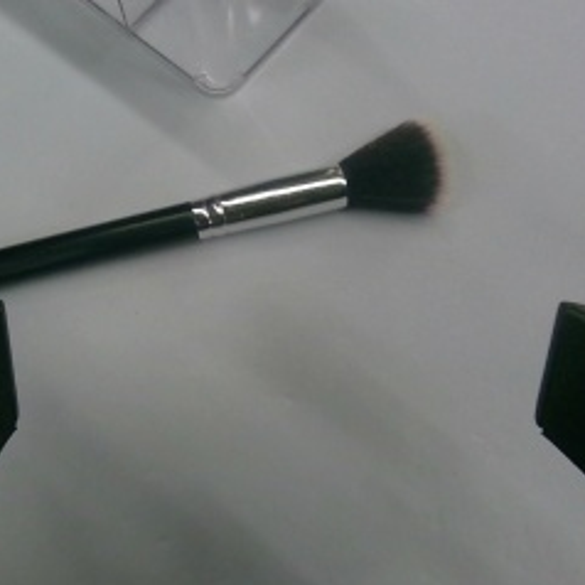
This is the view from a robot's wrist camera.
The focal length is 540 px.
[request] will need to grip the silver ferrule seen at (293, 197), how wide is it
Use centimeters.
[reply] 1.2
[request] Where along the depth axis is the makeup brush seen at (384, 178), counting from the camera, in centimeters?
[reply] 15.8
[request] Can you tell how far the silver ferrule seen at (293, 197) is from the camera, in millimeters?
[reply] 159
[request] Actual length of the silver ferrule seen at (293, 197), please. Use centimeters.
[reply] 4.5
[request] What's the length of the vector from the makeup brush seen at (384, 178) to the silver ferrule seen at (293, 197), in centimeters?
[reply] 2.7
